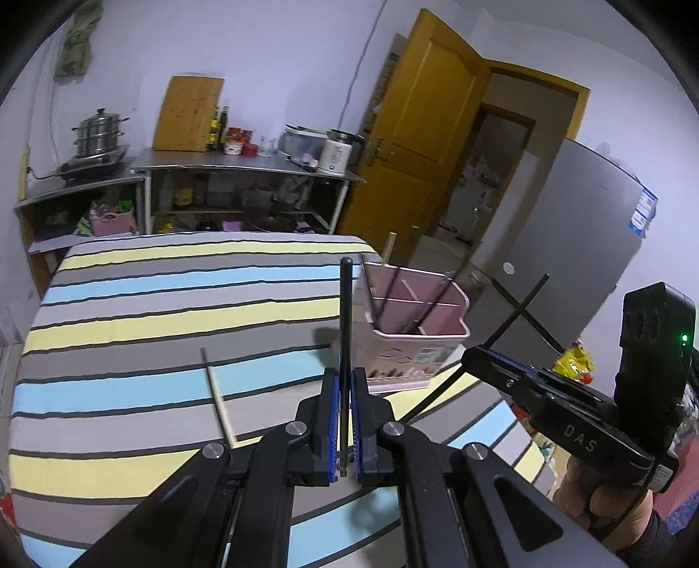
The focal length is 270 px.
[request] Distance of the surface at (425, 259) from the lens?
[reply] Roughly 2.7 meters
[request] Distance of the surface at (233, 128) from the lens?
[reply] Roughly 1.2 meters
[request] Distance of the surface at (400, 202) from the lens?
[reply] Roughly 1.8 meters
[request] Distance of the surface at (454, 158) from the lens?
[reply] Roughly 1.7 meters
[request] Distance of the surface at (225, 294) from the lens?
[reply] Roughly 0.4 meters
[request] Distance of the surface at (476, 229) from the lens?
[reply] Roughly 3.6 meters
[request] Estimate the camera's range to the surface at (145, 299).
[reply] Roughly 0.3 meters
